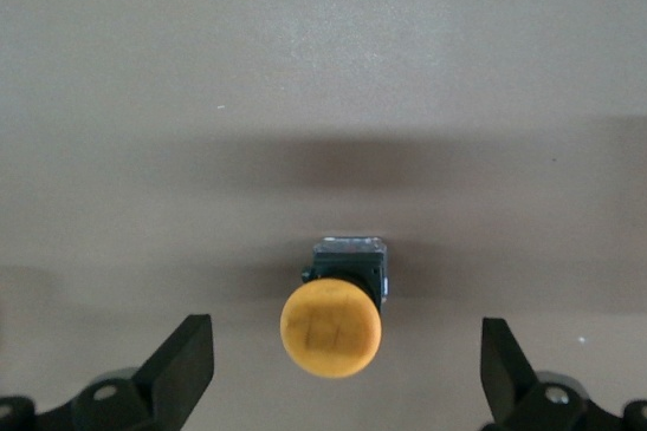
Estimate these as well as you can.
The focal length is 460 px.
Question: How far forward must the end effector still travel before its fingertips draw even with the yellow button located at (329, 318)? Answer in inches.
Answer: ~0.3 inches

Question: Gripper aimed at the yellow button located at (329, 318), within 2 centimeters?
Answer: yes

